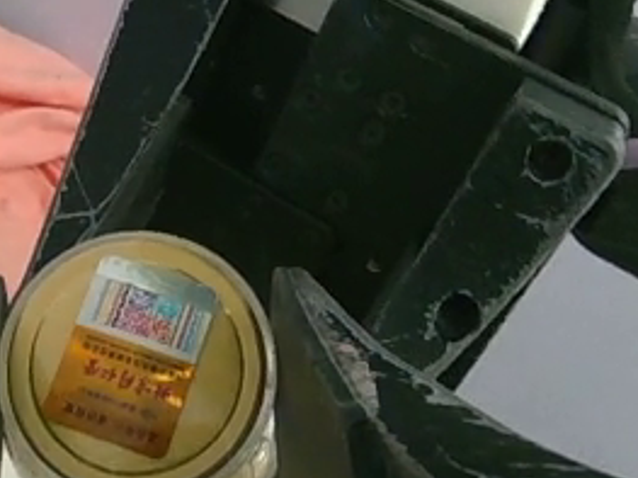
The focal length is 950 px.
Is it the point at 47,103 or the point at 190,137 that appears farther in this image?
the point at 47,103

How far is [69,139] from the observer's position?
2.215 ft

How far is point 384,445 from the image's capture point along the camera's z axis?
0.085m

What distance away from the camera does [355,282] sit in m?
0.212

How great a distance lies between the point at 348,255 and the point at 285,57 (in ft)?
0.147

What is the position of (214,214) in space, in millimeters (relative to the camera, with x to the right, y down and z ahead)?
(-24, -6, 213)

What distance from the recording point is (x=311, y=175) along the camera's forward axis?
0.667 feet

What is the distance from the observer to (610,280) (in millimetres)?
714

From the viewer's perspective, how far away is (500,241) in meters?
0.179

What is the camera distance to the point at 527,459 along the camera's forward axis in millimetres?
83

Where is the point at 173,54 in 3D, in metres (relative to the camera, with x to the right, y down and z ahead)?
(-0.028, -0.036, 0.180)

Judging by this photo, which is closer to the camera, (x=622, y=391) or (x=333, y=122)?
(x=333, y=122)

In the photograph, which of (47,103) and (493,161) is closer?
(493,161)

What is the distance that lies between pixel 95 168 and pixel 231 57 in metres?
0.041

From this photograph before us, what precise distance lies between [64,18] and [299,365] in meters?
0.703

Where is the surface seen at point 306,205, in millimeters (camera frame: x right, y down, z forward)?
(-3, -7, 207)

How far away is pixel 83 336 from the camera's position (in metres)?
0.129

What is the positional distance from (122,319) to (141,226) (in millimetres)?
86

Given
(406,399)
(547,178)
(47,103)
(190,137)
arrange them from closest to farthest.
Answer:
(406,399), (547,178), (190,137), (47,103)

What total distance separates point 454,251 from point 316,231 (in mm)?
38

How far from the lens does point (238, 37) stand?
7.82 inches

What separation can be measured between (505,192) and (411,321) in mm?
29

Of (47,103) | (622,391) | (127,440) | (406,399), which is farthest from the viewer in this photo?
(622,391)
